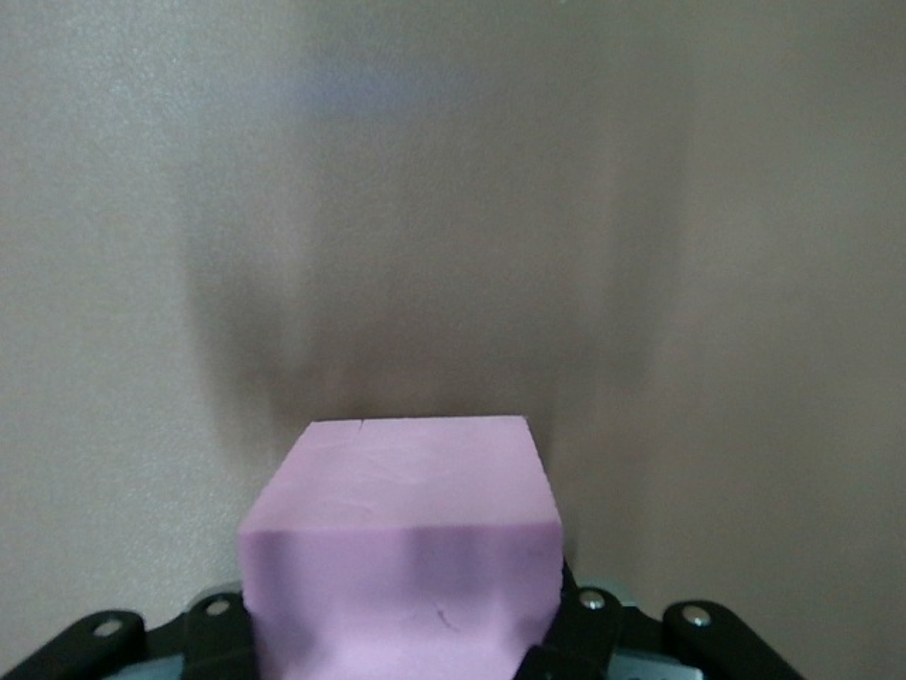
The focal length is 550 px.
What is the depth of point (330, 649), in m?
0.107
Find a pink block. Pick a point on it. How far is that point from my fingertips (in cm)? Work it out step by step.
Where the fingertips would meet: pixel (419, 541), depth ≈ 16.4 cm
Pink block: pixel (401, 541), depth ≈ 10.4 cm
Ahead = object depth − fingertip depth = 10.4 − 16.4 = -6.0 cm
Right of the fingertips ≈ 0.0 cm
Down from the fingertips ≈ -2.2 cm
Total distance = √(ahead² + right² + down²) = √((-6.0)² + 0.0² + (-2.2)²) = 6.4 cm
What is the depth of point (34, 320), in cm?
14.4
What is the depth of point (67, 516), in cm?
15.6
